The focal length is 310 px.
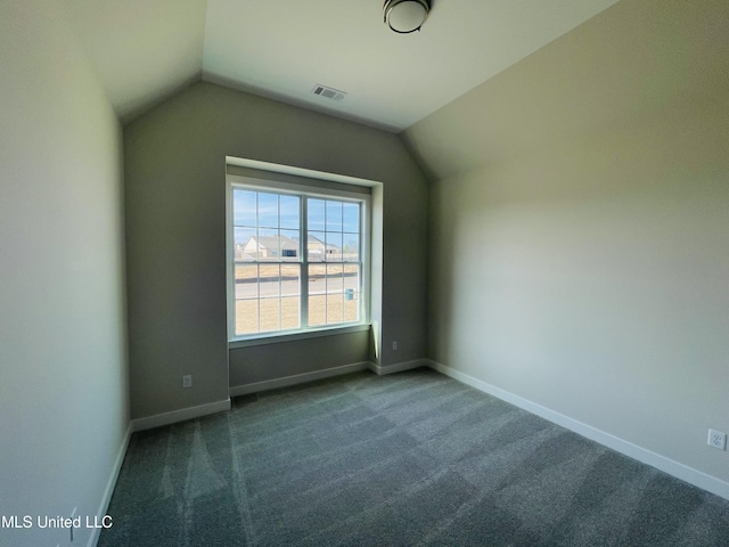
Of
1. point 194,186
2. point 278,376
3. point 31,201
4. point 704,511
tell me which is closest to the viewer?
point 31,201

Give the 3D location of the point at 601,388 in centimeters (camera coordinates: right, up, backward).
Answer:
(193, -93, -253)

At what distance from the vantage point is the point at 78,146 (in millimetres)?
1491

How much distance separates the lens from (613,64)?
6.85 ft

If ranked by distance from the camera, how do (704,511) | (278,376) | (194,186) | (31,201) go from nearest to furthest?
(31,201) → (704,511) → (194,186) → (278,376)

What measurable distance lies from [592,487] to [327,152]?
355 centimetres

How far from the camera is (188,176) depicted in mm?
2723

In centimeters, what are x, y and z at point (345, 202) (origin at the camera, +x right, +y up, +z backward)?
(-24, 90, -392)

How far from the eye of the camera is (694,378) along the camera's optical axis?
81.8 inches

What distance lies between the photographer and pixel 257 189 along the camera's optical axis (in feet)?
10.9

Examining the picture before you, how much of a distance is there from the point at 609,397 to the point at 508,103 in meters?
2.58

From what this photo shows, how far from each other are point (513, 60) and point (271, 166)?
230 centimetres

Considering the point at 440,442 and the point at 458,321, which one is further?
the point at 458,321

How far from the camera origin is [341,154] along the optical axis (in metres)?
3.45

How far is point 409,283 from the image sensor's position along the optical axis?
409 cm

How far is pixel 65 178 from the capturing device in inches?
53.2

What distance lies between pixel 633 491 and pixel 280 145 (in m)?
3.87

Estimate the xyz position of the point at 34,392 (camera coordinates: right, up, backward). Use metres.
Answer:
(-1.11, -0.40, -1.04)

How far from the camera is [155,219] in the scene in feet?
8.52

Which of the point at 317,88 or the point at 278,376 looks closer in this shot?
the point at 317,88

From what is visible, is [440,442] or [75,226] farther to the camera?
[440,442]

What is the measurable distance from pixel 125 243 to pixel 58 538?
1953mm

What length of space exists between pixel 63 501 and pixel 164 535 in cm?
63
